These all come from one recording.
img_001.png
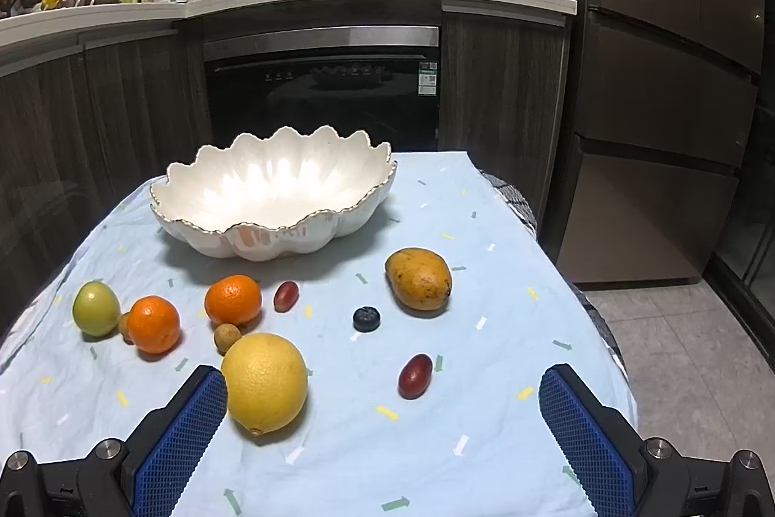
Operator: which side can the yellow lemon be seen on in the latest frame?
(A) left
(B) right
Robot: A
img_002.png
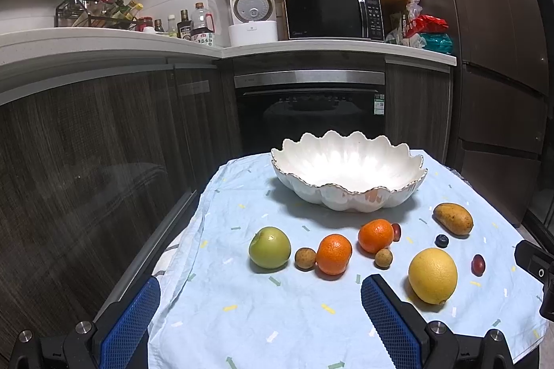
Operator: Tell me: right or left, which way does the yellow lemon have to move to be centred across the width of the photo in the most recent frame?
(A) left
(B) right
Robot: A
